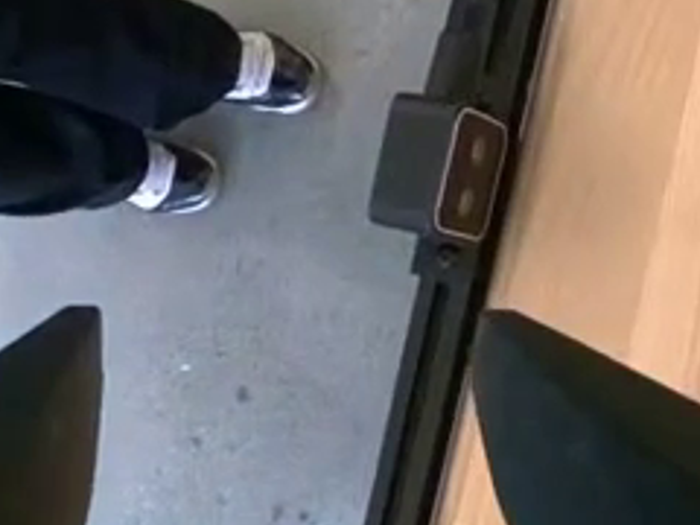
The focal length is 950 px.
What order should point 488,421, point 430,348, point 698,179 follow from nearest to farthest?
point 488,421
point 698,179
point 430,348

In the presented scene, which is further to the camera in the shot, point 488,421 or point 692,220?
point 692,220

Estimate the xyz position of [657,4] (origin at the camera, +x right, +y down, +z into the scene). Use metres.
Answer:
(0.106, -0.091, 0.345)

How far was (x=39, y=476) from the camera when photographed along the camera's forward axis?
0.253ft

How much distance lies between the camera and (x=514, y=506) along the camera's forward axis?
100 mm

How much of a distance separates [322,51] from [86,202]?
15.44 inches

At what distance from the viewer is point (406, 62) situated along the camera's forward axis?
4.178 ft

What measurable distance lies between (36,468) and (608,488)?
0.047 meters

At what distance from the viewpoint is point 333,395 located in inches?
51.39

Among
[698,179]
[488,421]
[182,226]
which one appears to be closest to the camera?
[488,421]

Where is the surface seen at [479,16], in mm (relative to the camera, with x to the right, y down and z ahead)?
(46, -89, 346)

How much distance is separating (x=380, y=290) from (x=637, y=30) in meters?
0.945

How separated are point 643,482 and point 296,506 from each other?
1.292 m

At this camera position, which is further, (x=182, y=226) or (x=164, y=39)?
(x=182, y=226)

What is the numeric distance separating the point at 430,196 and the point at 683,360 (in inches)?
4.04

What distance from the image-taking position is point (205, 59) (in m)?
1.093

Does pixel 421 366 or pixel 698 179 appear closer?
pixel 698 179

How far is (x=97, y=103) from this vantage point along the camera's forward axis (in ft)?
3.309

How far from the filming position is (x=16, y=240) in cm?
154.5

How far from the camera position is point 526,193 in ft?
1.192

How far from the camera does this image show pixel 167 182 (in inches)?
51.46

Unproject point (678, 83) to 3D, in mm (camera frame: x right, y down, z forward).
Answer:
(111, -63, 342)

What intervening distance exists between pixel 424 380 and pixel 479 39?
0.130 meters
